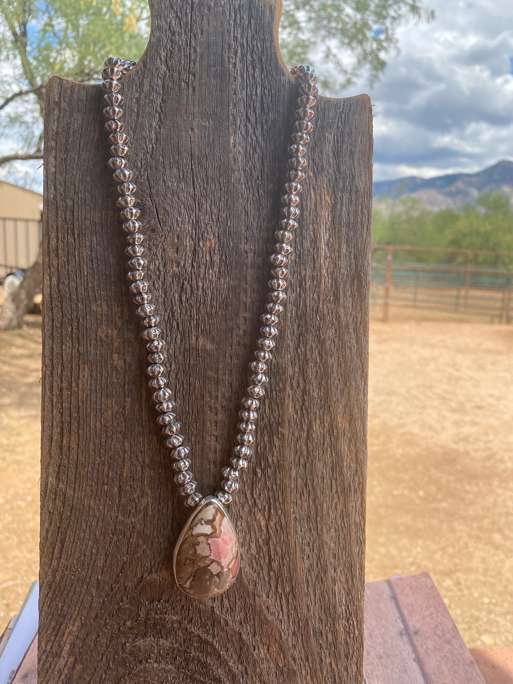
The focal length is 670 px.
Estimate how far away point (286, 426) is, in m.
0.302
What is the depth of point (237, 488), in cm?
29.3
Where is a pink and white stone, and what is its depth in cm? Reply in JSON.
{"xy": [206, 552], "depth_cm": 27.8}
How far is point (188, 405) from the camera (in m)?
0.295
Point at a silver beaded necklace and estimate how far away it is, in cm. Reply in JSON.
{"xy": [208, 516], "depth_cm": 28.3}
